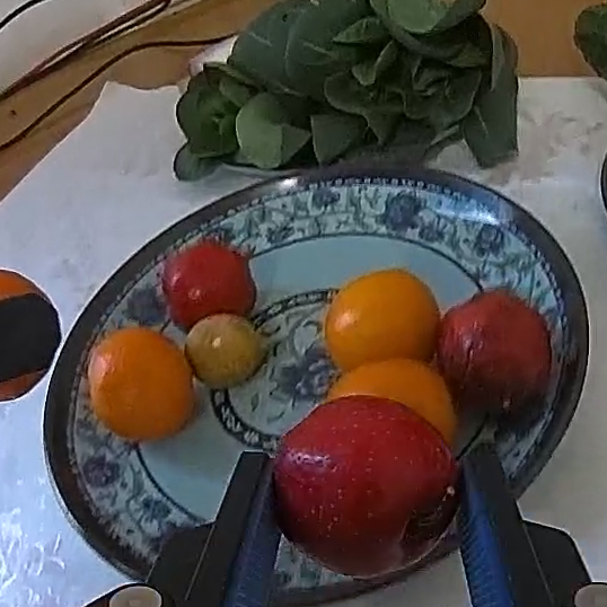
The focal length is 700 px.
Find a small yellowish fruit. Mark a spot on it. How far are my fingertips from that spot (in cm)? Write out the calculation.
Where the fingertips would meet: at (377, 484), depth ≈ 12.9 cm
Small yellowish fruit: at (225, 349), depth ≈ 21.0 cm
Ahead = object depth - fingertip depth = 21.0 - 12.9 = 8.1 cm
Right of the fingertips ≈ -4.6 cm
Down from the fingertips ≈ -1.9 cm
Distance = √(ahead² + right² + down²) = √(8.1² + (-4.6)² + (-1.9)²) = 9.5 cm
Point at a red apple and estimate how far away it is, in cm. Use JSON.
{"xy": [364, 483], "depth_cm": 10.5}
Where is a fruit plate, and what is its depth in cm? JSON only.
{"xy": [325, 211], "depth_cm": 27.2}
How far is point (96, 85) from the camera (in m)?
0.471
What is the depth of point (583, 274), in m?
0.231
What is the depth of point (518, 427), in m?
0.183
